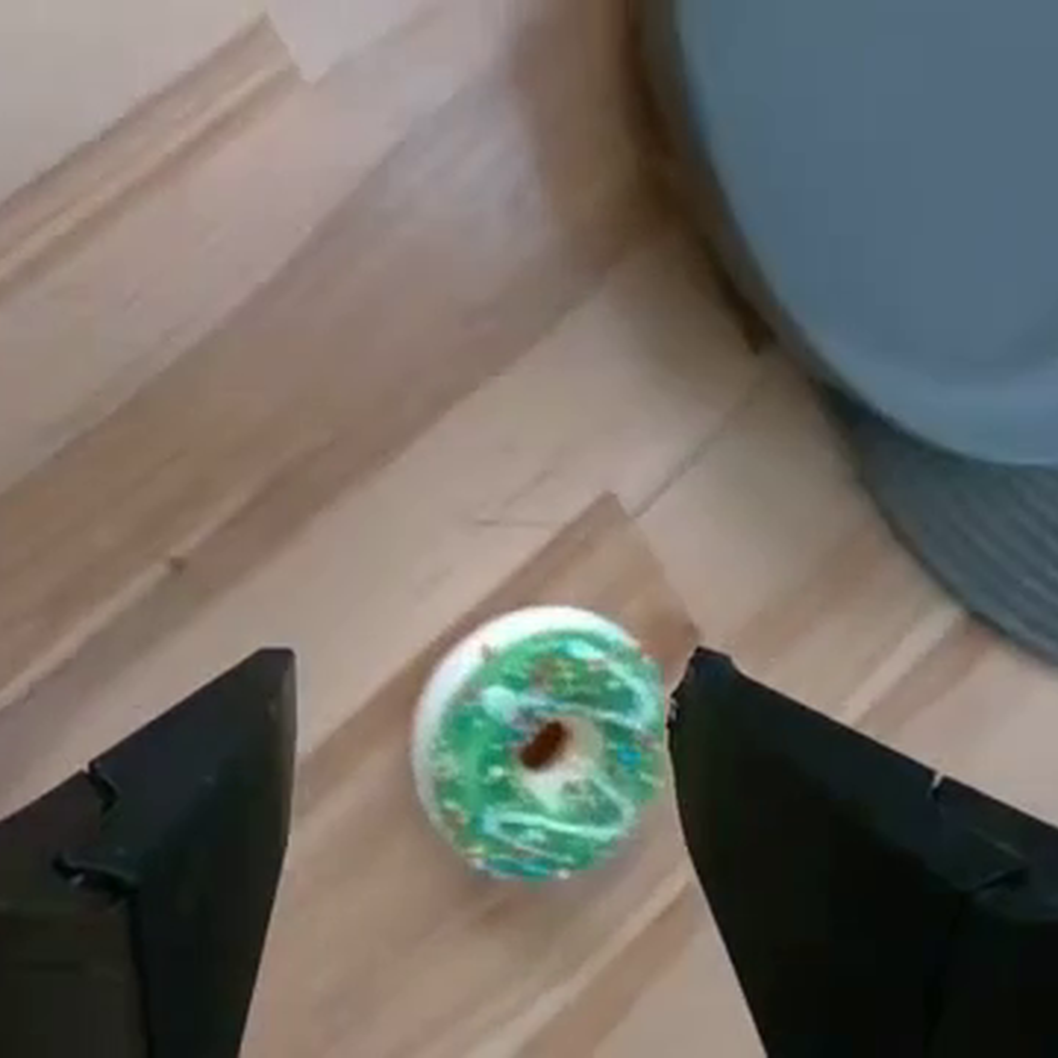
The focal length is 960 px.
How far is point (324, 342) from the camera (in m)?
0.149
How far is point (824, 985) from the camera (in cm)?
7.4
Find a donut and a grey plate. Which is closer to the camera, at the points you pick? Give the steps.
Donut: at (539, 721), depth ~ 15.9 cm
Grey plate: at (1030, 180), depth ~ 18.4 cm
Comparison: 15.9 < 18.4
Closer to the camera: donut
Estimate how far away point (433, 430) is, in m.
0.159
